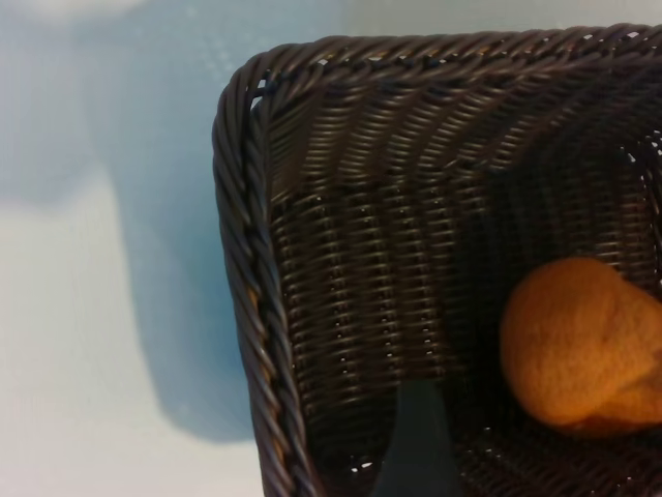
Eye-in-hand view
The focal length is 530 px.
What's the distance from my viewpoint to the surface at x=157, y=19? Answer: Approx. 17.1 cm
distance camera the surface at x=580, y=198 Answer: Approx. 21.2 cm
From the camera, how far is the surface at x=174, y=117? Answer: Approx. 17.3 cm
Estimate, in the real 3D scene, the distance from the surface at x=180, y=392 to the surface at x=632, y=222. Answer: Approx. 18.7 cm
Now find how far the surface at x=580, y=198 is from the surface at x=157, y=19. Answer: Approx. 16.7 cm
How far away from the viewer does the surface at x=180, y=392 sit? Answer: Approx. 17.4 cm
Which is closest to the camera between the surface at x=437, y=187 and the surface at x=632, y=222? Answer: The surface at x=437, y=187
